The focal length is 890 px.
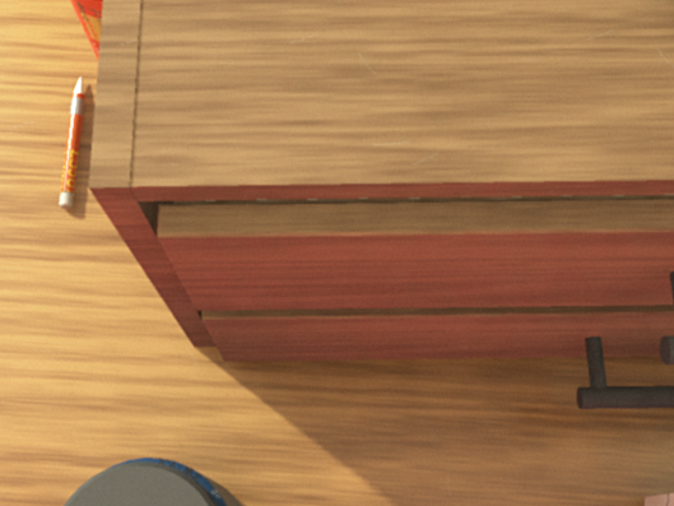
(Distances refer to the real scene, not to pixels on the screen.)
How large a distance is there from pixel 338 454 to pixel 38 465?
167 millimetres

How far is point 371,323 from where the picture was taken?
414 mm

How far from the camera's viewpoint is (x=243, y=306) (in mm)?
381

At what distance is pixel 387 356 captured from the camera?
489mm

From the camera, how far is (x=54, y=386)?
1.657ft

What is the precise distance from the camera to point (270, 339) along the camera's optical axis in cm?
44.5

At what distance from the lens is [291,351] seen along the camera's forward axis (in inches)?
18.59

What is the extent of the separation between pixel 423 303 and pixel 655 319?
0.116m

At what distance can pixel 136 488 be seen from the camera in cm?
36.7

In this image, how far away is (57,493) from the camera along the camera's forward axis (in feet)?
1.598

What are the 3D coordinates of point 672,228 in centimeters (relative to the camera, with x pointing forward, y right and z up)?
(29.6, 11.1, 0.8)

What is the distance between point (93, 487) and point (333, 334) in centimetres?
13.3

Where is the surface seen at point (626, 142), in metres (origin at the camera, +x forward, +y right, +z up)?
(0.289, 0.094, 0.036)

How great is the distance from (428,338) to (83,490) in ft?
0.591
